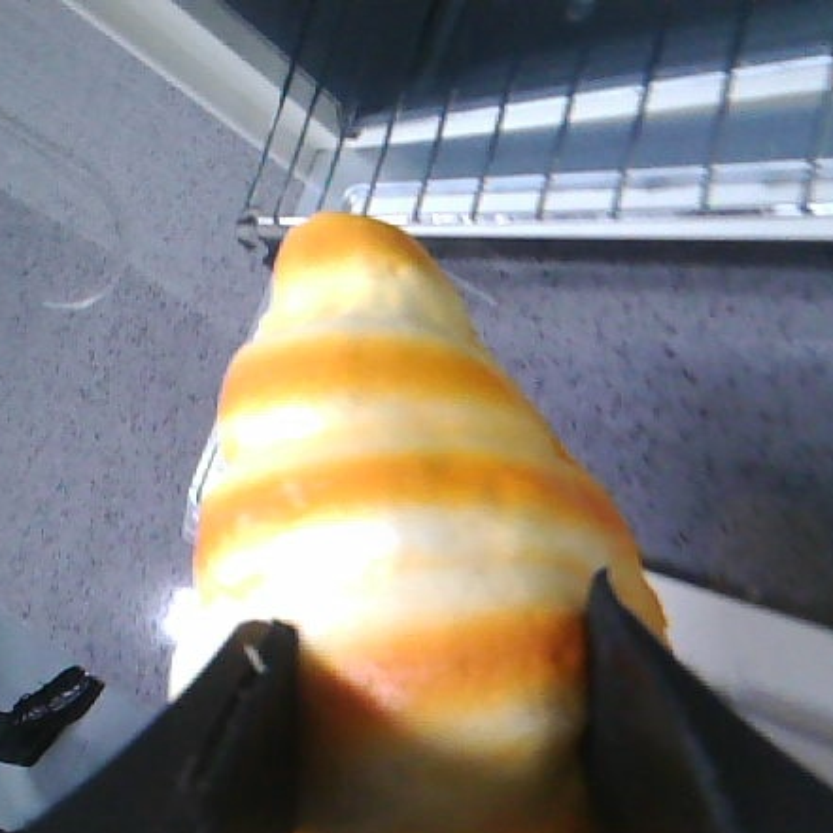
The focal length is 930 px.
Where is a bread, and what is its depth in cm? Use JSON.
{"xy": [399, 510], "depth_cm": 10.8}
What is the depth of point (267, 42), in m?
0.327
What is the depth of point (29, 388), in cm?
56.8
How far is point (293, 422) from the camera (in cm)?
12.3
